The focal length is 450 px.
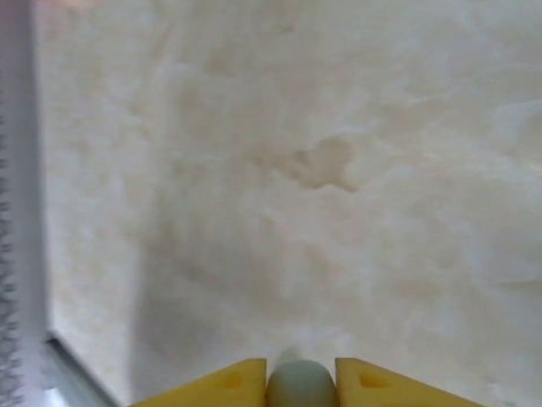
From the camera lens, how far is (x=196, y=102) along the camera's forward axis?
12.54 inches

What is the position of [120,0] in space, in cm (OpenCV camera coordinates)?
(-12.9, -17.5, 39.8)

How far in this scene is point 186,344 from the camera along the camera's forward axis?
0.36 meters

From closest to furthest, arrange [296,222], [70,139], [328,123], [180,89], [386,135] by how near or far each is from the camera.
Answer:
1. [386,135]
2. [328,123]
3. [296,222]
4. [180,89]
5. [70,139]

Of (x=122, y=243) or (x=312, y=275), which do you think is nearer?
(x=312, y=275)

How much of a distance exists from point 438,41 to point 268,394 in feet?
0.50

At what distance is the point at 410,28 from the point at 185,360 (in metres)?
0.30

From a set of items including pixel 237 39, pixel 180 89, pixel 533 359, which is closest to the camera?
pixel 533 359

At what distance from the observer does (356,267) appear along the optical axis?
22.1 centimetres

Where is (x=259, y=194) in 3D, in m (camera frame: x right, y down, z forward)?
(-0.007, -0.005, 0.275)

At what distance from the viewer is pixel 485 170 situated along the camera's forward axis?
16.8 centimetres

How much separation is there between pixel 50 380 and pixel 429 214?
0.69 m

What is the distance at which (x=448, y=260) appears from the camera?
0.18 metres

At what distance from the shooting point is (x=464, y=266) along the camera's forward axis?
177mm

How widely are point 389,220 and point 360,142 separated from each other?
0.130 ft

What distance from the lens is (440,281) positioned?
0.19m

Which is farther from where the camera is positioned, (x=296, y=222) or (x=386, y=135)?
(x=296, y=222)

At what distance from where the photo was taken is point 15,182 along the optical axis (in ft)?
2.15

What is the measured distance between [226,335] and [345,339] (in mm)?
112

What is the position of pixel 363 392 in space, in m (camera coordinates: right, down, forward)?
(0.015, 0.031, 0.073)

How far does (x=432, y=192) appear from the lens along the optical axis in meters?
0.19

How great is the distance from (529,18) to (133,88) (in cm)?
32.0

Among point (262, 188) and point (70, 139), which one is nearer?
point (262, 188)
